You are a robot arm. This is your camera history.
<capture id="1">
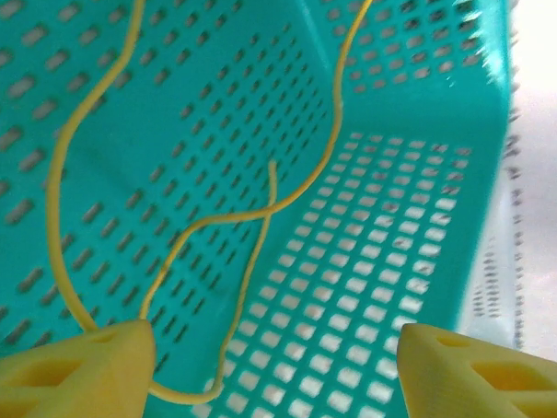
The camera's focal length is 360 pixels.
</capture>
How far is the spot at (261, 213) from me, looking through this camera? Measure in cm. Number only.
19.6
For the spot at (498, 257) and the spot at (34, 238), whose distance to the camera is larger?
spot at (498, 257)
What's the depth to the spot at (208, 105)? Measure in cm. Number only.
17.1
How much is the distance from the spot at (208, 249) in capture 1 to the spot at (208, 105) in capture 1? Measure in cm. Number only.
6.9
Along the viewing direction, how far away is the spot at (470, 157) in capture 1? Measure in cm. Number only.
20.9
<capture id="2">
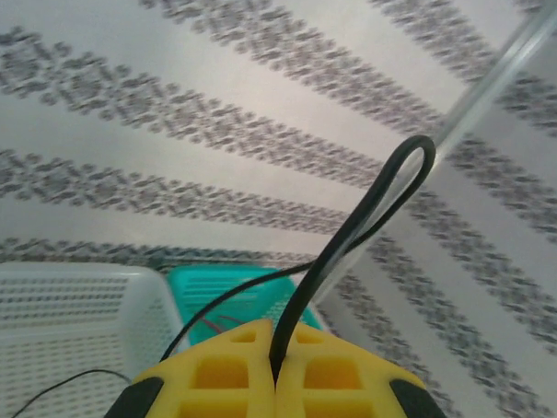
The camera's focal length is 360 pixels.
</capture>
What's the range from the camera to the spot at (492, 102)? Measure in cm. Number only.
68.9
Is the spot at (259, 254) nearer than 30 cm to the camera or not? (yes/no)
No
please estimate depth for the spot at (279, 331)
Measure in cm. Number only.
7.6
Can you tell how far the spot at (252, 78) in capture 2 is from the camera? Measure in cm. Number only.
47.6
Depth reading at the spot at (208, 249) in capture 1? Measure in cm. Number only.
17.9
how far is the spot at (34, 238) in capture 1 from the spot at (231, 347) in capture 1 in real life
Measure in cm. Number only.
10.0
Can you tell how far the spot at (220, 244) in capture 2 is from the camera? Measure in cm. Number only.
67.2
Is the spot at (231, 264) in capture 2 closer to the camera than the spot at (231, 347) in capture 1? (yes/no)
No
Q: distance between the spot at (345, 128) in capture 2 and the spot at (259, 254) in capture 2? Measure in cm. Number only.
30.8
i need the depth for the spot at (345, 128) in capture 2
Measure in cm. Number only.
61.9
